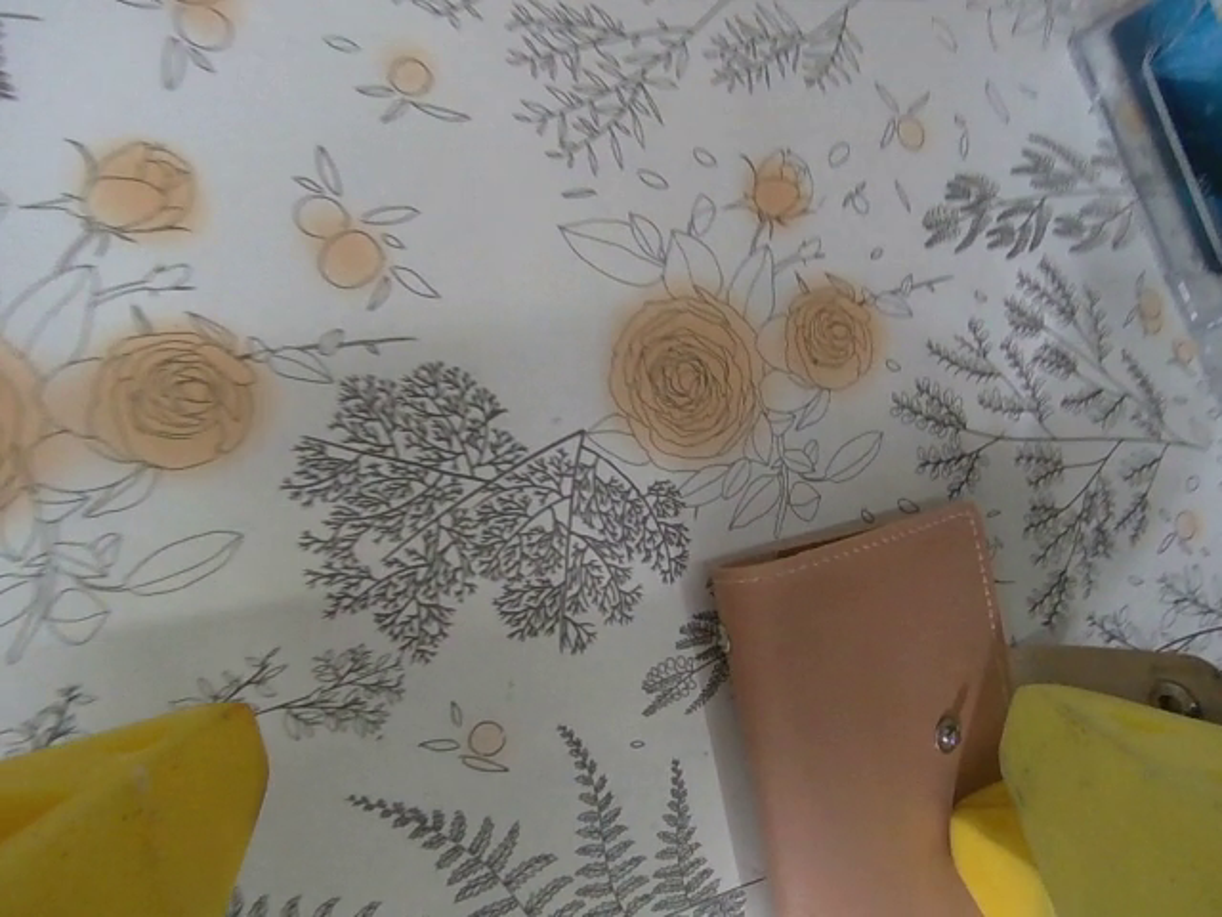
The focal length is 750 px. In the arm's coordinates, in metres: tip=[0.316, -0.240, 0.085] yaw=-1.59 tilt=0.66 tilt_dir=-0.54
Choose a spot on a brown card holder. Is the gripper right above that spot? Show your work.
Brown card holder: at (867, 644)
Where the gripper would land: (513, 657)
Offset right in the picture ≈ 0.078 m
Offset up in the picture ≈ 0.000 m
Picture right, in the arm's axes = (cos(yaw), sin(yaw)) = (cos(-1.59), sin(-1.59)) = (-0.019, -1.000)
Picture up, in the arm's axes = (-sin(yaw), cos(yaw)) = (1.000, -0.019)
Move = offset right * picture right + offset up * picture up = 0.078 * (-0.019, -1.000) + 0.000 * (1.000, -0.019) = (-0.001, -0.078) m
Goal = tip + move = (0.316, -0.240) + (-0.001, -0.078) = (0.315, -0.318) m
Distance to move = sqrt((-0.001)^2 + (-0.078)^2) = 0.078 m
Lined up (within 0.02 m)? 0.078 >= 0.02, so no
